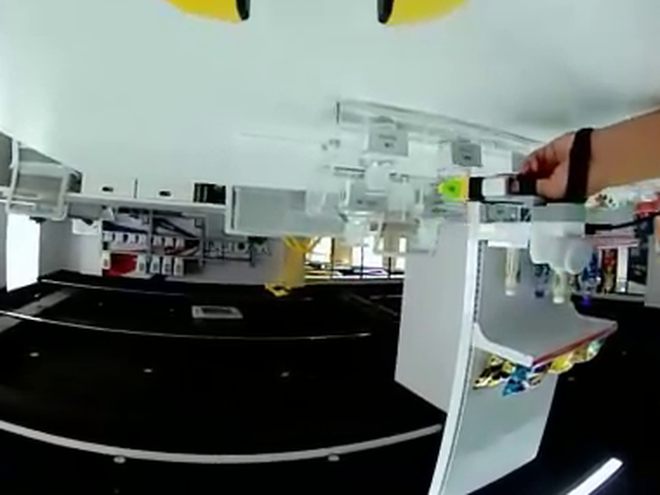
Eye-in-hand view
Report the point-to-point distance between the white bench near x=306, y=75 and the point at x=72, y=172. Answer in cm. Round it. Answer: 242
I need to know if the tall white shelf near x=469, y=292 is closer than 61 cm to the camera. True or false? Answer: false
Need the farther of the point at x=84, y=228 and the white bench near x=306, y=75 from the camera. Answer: point at x=84, y=228
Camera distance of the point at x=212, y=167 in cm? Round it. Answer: 83
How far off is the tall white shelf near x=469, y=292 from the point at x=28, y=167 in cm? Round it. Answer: 267
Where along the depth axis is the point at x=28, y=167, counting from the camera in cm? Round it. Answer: 182
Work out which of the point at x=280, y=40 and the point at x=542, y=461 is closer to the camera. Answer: point at x=280, y=40
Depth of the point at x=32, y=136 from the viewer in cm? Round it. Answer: 50
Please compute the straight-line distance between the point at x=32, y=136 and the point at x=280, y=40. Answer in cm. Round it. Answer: 59
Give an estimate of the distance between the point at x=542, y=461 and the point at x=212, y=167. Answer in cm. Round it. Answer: 348
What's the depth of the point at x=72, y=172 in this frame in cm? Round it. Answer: 199
